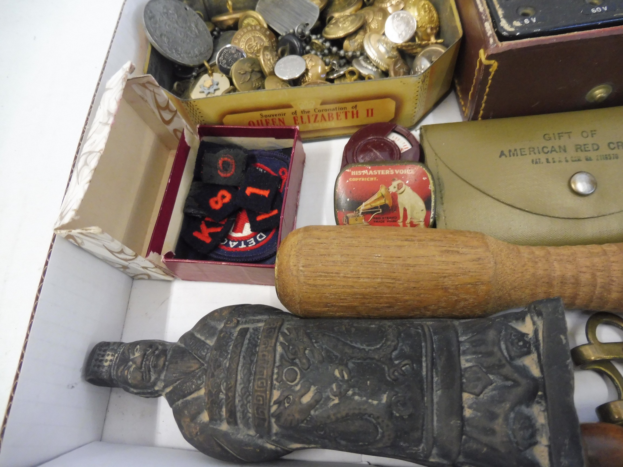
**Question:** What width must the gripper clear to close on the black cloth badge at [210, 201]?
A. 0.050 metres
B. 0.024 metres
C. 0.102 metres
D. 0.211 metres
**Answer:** B.

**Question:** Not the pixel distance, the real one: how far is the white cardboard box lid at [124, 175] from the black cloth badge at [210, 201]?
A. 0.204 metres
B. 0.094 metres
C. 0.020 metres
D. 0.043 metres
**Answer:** D.

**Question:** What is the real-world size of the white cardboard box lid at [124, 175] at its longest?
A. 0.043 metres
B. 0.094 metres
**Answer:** B.

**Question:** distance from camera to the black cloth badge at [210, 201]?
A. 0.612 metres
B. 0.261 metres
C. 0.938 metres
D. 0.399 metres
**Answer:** B.

